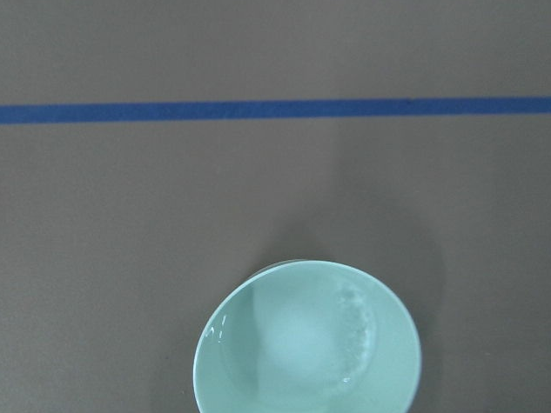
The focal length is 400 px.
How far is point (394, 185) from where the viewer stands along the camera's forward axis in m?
0.246

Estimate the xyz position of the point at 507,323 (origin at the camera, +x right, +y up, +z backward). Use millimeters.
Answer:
(155, -78, -269)

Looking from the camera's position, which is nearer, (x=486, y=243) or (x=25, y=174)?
(x=25, y=174)

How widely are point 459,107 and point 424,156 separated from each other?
0.117ft

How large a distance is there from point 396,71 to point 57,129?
195mm

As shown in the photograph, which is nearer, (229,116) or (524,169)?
(229,116)

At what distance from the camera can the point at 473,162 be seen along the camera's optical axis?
251mm

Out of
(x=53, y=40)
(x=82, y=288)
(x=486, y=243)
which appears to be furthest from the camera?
(x=486, y=243)

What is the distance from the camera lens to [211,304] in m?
0.247

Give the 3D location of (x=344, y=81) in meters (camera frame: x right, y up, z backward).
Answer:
(0.040, 0.073, -0.234)

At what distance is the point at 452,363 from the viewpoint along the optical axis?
0.880ft

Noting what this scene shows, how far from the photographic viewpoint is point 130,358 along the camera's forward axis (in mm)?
247

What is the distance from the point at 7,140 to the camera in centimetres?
22.2

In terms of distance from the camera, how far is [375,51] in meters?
0.233

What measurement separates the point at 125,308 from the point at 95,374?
0.047 meters

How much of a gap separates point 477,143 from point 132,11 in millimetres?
215

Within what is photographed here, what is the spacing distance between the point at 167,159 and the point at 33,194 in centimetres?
7.8

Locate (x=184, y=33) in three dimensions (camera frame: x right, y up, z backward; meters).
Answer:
(-0.050, 0.095, -0.222)

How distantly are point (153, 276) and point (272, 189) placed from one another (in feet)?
0.288

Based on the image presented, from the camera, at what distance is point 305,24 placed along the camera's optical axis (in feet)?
0.745

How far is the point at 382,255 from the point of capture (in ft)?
0.828

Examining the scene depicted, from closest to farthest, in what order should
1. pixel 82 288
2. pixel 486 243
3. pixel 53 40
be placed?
pixel 53 40 → pixel 82 288 → pixel 486 243

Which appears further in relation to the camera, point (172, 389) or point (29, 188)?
point (172, 389)
